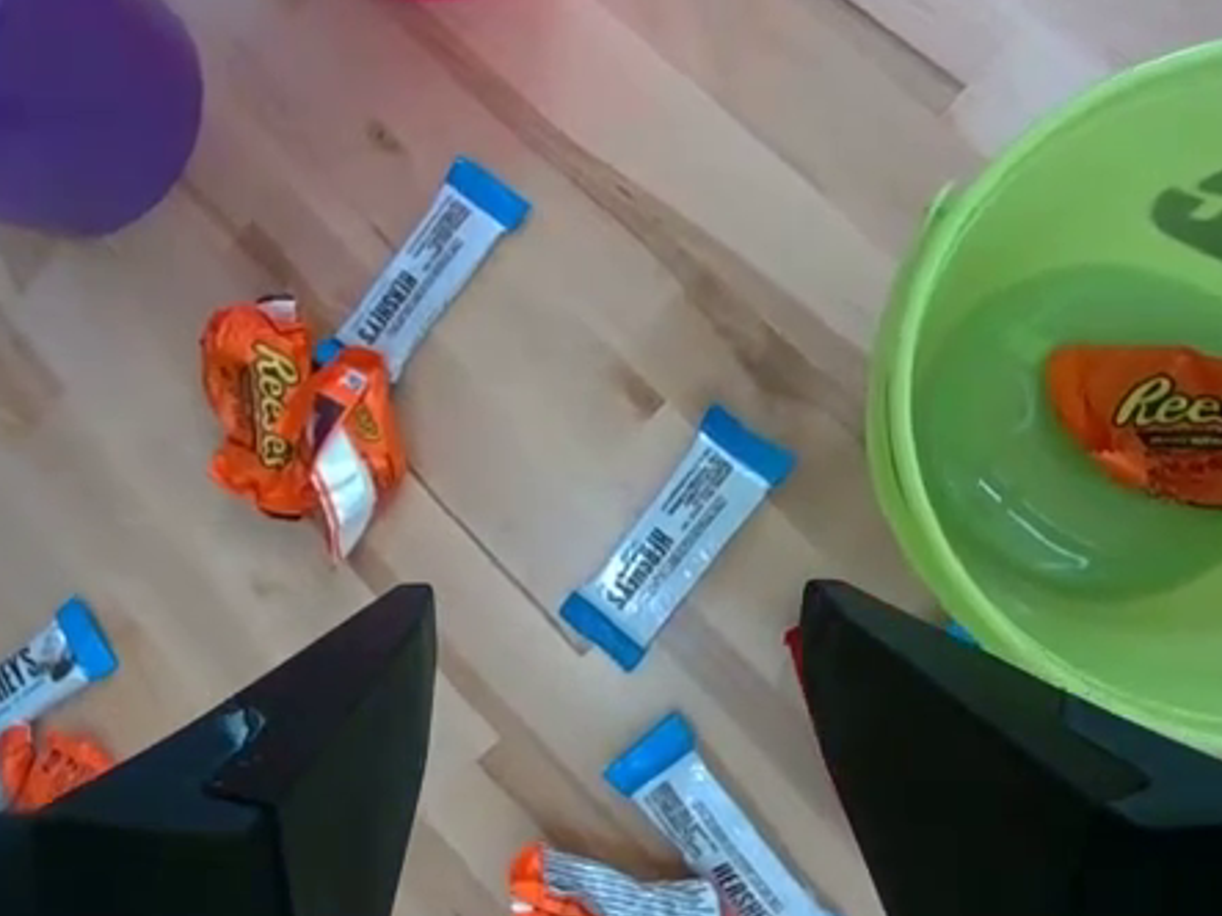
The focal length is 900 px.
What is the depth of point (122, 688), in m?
0.374
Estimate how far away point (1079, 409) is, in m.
0.274
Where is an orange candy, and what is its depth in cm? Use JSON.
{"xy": [1206, 426], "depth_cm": 25.8}
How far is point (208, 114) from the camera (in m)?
0.371
